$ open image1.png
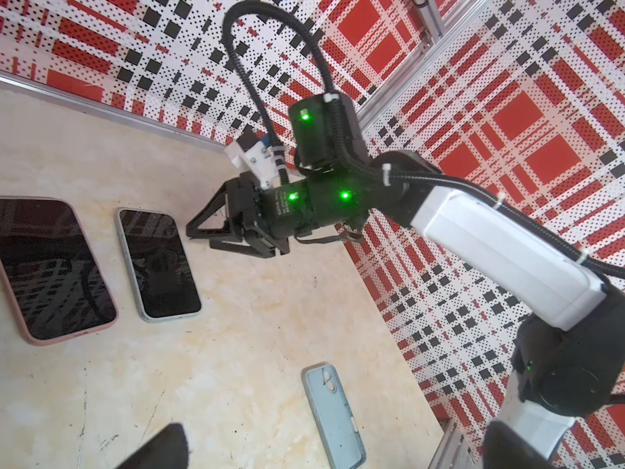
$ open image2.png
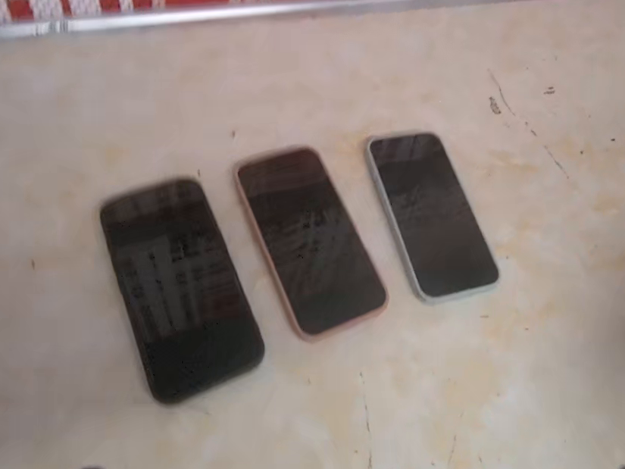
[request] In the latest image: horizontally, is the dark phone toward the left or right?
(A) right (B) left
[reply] (A) right
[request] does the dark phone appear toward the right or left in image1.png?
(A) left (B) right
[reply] (A) left
